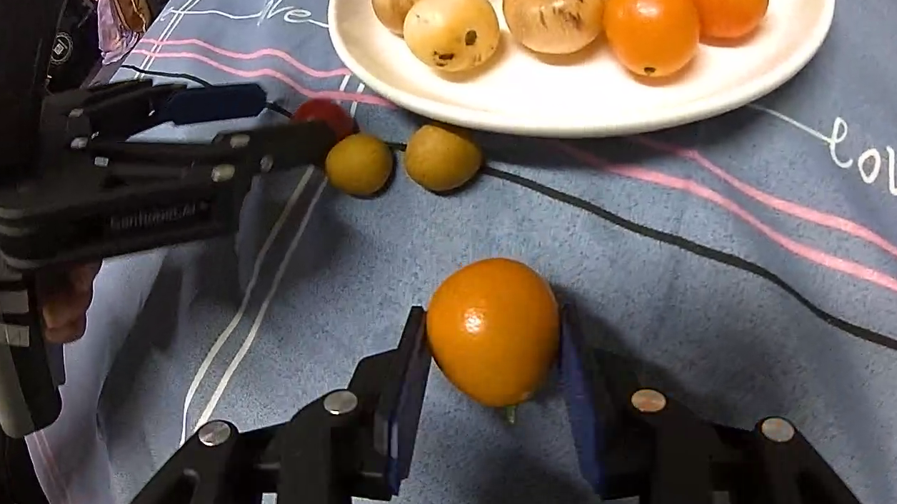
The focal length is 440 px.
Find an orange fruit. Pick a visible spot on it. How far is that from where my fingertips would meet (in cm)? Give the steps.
Where the fingertips would meet: pixel (500, 328), depth ≈ 12.9 cm
Orange fruit: pixel (492, 330), depth ≈ 10.2 cm
Forward = object depth − fingertip depth = 10.2 − 12.9 = -2.7 cm
Right of the fingertips ≈ -0.2 cm
Down from the fingertips ≈ -0.7 cm
Straight-line distance = √(forward² + right² + down²) = √((-2.7)² + (-0.2)² + (-0.7)²) = 2.8 cm
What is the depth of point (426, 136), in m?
0.156
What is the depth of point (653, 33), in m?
0.139
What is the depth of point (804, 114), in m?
0.143
